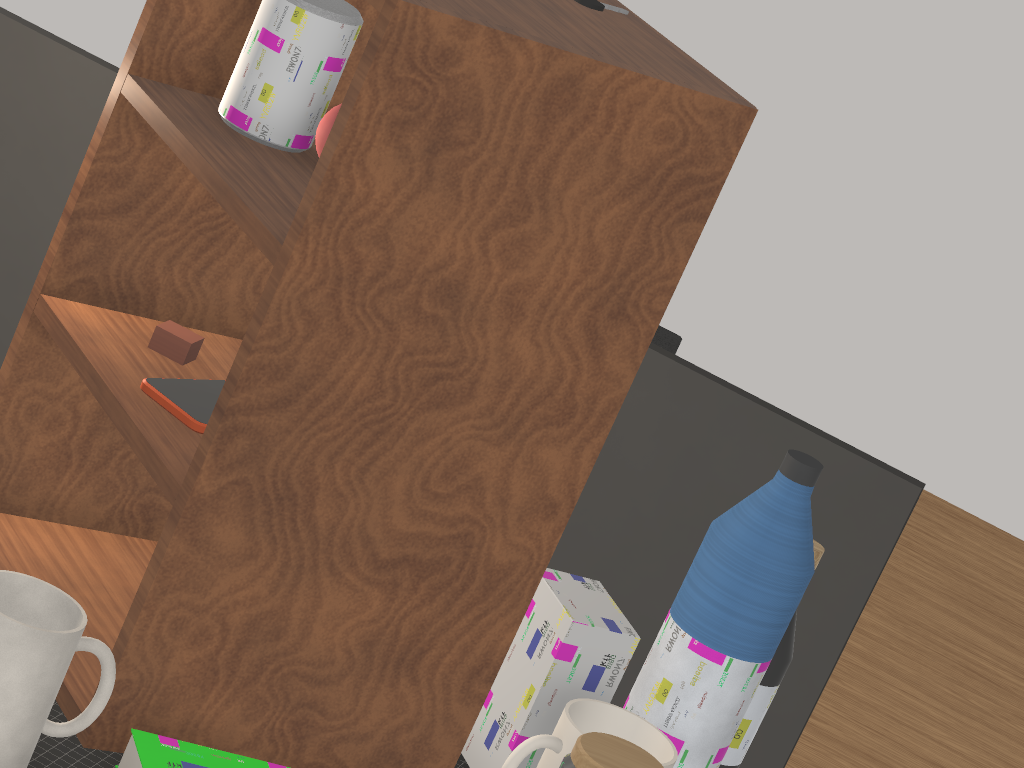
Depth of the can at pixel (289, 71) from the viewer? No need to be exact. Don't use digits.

Two hundred twenty-six centimetres

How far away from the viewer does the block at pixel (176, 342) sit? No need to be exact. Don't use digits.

Two hundred thirty-four centimetres

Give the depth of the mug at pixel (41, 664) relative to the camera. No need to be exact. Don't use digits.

Two hundred four centimetres

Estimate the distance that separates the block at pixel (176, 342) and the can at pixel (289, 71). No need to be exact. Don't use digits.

Twenty-three centimetres

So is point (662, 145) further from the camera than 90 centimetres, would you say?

Yes

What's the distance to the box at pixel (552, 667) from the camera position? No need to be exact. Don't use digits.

Two hundred thirty-two centimetres

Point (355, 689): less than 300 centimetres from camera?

Yes

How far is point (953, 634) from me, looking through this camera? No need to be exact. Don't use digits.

Five hundred ninety-six centimetres

